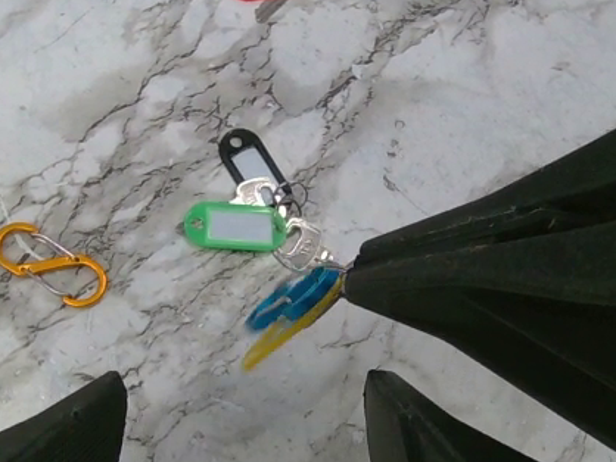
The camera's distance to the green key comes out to 271 mm.
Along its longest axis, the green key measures 47 mm.
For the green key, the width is 22 mm.
